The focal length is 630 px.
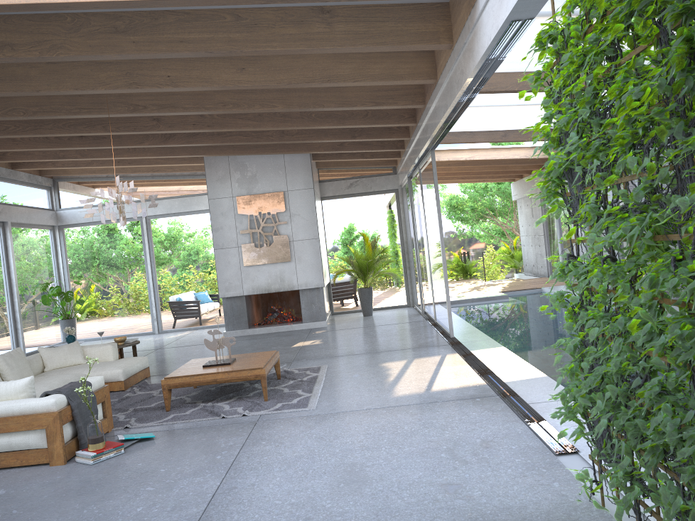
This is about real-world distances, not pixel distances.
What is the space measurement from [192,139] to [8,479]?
6.69m

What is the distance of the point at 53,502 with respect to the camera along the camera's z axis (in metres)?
4.11

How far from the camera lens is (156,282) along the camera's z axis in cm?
1434

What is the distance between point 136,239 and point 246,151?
4358 millimetres

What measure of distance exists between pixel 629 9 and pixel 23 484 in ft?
15.6

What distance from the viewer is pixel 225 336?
12.2 meters

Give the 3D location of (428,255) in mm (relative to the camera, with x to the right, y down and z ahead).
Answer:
(1397, -92, 10801)

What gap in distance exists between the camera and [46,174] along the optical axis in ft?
45.2

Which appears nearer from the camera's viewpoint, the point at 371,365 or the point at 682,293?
the point at 682,293

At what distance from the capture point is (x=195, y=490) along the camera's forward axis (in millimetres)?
4039

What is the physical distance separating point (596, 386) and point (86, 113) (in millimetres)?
7205

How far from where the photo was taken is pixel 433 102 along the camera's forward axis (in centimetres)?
720

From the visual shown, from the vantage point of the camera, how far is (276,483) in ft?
13.1

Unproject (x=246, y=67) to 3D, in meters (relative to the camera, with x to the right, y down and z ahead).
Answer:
(-1.08, -2.08, 6.78)

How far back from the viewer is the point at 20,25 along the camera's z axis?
5.64m

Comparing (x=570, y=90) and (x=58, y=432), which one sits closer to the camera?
(x=570, y=90)

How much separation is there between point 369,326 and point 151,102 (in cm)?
557

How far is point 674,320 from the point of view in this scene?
6.56 feet

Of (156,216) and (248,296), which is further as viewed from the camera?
(156,216)

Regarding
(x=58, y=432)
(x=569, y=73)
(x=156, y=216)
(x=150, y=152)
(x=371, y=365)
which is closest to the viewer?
(x=569, y=73)

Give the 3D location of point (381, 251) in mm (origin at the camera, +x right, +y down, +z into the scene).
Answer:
(717, -185, 13104)

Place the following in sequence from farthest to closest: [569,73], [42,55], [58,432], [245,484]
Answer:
[42,55], [58,432], [245,484], [569,73]

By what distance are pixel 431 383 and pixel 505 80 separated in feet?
14.9
